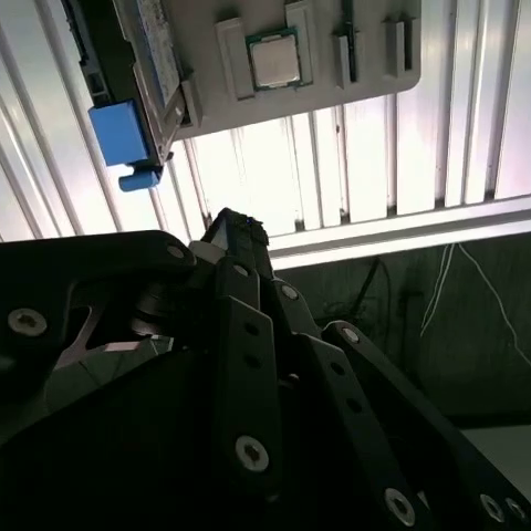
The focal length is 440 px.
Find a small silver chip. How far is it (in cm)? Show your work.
Pixel: (273, 54)
Edge pixels: (253, 65), (297, 57)
Size in the image = sqrt((297 - 253)^2 + (65 - 57)^2) = 45 px
Real size: about 3.1 cm
Distance from the camera = focal length * real size / size in the image = 440 * 3.1 / 45 = 30.3 cm
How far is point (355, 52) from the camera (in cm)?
28.9
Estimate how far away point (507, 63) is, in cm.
31.5
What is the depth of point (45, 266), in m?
0.086
